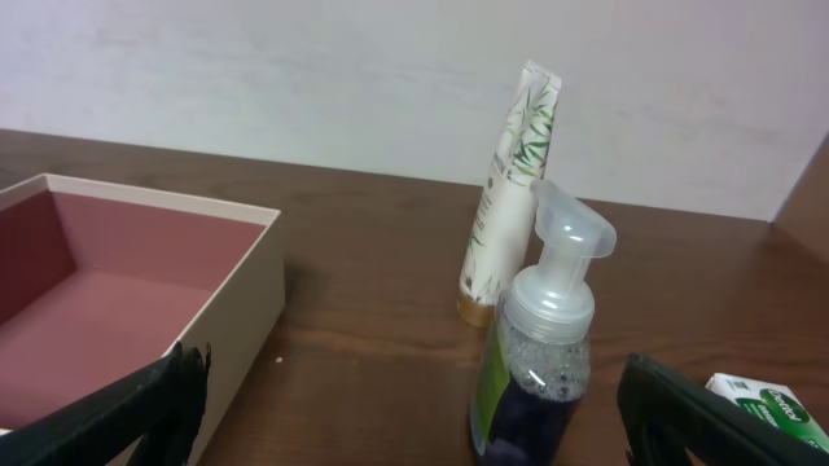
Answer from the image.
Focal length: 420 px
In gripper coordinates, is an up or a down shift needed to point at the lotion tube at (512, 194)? down
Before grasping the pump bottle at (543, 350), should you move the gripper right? Yes
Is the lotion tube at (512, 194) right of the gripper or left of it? right
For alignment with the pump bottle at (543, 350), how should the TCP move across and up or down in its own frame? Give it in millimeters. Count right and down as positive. 60, 57
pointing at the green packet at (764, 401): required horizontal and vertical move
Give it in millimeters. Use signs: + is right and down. 239, 151
